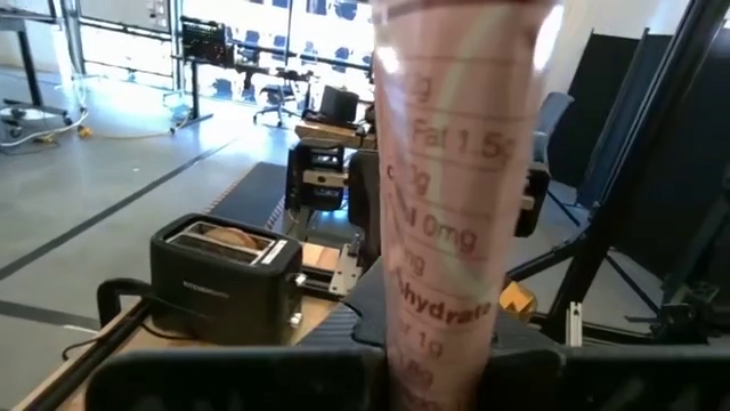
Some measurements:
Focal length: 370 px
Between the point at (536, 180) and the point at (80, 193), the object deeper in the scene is the point at (80, 193).
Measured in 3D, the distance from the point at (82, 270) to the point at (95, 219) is 0.57 m.
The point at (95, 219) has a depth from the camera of 2.36 m.
